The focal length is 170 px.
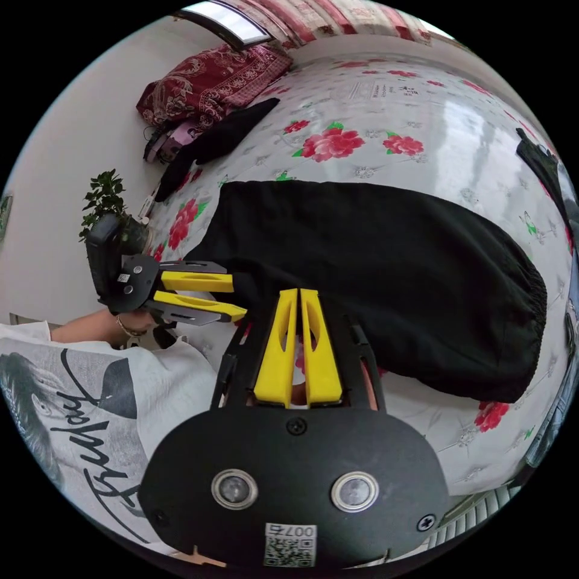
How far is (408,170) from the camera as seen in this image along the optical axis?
0.205m

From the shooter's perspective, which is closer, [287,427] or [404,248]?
[287,427]

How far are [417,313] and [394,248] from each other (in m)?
0.091

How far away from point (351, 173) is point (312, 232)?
148 millimetres

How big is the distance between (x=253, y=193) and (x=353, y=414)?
1.327 ft

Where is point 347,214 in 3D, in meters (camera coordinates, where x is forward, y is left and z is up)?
(0.237, -0.087, 0.127)

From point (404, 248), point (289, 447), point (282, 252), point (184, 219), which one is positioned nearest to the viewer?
point (289, 447)

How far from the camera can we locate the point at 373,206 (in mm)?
218

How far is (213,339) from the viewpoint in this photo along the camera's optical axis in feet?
1.068

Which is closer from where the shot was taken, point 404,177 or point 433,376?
point 433,376

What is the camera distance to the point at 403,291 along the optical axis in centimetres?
18.6

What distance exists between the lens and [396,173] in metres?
0.215

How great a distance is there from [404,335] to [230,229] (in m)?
0.377

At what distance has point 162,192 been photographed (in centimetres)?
70.9

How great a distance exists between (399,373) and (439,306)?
98mm

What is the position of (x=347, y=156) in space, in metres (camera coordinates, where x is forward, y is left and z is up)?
(0.264, -0.116, 0.285)

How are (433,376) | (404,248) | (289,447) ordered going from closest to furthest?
(289,447) < (433,376) < (404,248)

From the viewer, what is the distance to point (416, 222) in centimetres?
18.3

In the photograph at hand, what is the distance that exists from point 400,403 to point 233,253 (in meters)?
0.385

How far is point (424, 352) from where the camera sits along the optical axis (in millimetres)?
153

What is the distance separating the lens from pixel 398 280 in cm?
19.0

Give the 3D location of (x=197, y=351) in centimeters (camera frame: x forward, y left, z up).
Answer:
(33.3, 20.9, -12.3)
